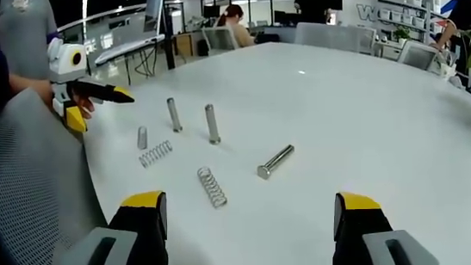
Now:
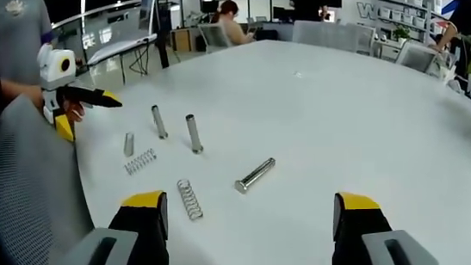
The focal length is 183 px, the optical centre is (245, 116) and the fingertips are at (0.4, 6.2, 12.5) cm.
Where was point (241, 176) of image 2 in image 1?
[263, 162]
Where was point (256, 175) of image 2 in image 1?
[278, 160]
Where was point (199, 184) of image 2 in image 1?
[219, 172]
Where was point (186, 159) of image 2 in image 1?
[203, 150]
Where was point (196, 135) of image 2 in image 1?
[215, 125]
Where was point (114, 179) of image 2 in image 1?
[126, 172]
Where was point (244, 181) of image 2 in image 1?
[267, 166]
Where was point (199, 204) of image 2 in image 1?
[222, 190]
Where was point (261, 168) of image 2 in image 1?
[281, 154]
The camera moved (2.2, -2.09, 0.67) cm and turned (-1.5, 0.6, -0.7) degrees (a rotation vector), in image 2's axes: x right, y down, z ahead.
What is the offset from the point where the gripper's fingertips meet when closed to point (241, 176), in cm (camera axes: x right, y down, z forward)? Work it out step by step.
In image 1: (263, 162)
Lens distortion: small
With the camera's turn undone = (263, 162) rotated by (1.5, -0.6, 0.7) degrees = (260, 157)
Disparity in x = 260 − 241 = 19 px
Pixels from centre = 260 − 245 = 15 px
Depth = (focal length × move right − pixels from centre × move ahead) / disparity = (183 × 2.2 − 15 × 0.67) / 19 = (402.6 − 10.05) / 19 = 392.55 / 19 = 20.7 cm
Right of the camera ≈ -0.4 cm
Down from the camera ≈ 7.2 cm
Offset = (right, down, depth) − fingertips = (-0.4, 7.2, 20.7) − (0.4, 6.2, 12.5) = (-0.8, 1.0, 8.2) cm
Would the fingertips close on that exact spot? no
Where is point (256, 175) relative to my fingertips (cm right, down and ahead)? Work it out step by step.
In image 1: (278, 160)
Lens distortion: too large to triangulate
Estimated depth ≈ 20.8 cm
Right of the camera ≈ 1.3 cm
Down from the camera ≈ 7.1 cm
Offset = (right, down, depth) − fingertips = (1.3, 7.1, 20.8) − (0.4, 6.2, 12.5) = (0.9, 0.9, 8.3) cm
Would the fingertips close on that exact spot? no
